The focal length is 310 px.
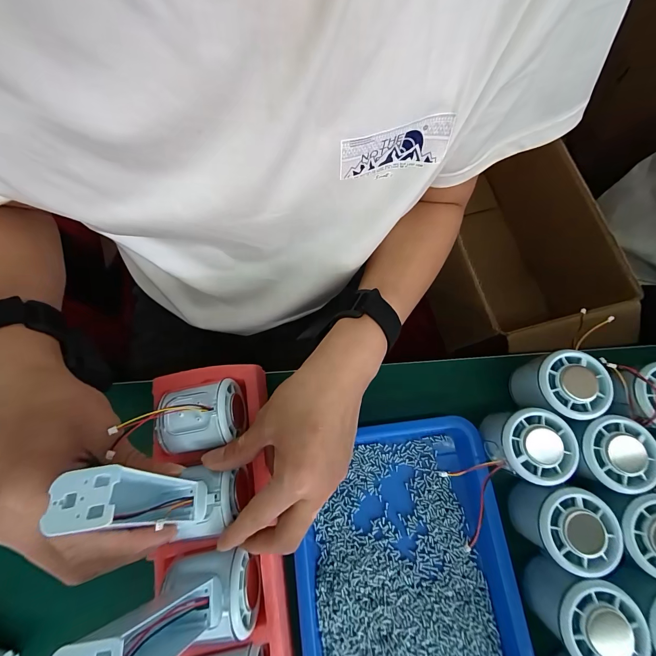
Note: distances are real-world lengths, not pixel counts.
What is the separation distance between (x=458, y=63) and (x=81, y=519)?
28.4 centimetres

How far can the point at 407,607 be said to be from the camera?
0.258m

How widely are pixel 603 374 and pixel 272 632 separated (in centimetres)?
32.8

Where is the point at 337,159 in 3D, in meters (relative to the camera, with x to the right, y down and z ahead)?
(0.006, -0.102, 0.188)

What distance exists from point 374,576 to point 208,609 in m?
0.135

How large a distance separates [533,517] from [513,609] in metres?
0.069

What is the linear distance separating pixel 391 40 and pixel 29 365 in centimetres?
27.7

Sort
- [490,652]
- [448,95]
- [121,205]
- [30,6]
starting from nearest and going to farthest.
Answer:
[30,6]
[448,95]
[121,205]
[490,652]

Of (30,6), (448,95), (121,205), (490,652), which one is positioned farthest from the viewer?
(490,652)

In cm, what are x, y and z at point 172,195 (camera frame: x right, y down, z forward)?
(-9.6, -8.2, 19.1)

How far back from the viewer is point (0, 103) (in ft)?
0.456

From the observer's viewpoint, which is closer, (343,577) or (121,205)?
(121,205)

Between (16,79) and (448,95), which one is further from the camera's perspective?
(448,95)

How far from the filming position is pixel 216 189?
0.189m

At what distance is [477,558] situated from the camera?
267 millimetres

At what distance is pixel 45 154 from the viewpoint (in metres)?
0.166

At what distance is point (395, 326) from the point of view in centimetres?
26.1

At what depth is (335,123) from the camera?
0.166 meters

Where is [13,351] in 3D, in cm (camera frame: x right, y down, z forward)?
(-20.7, 1.6, 20.4)

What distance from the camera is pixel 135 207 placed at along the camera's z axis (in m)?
0.203

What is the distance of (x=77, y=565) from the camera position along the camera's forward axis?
0.534 feet

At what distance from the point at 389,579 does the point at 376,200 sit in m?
0.313

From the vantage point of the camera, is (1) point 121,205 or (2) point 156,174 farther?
(1) point 121,205
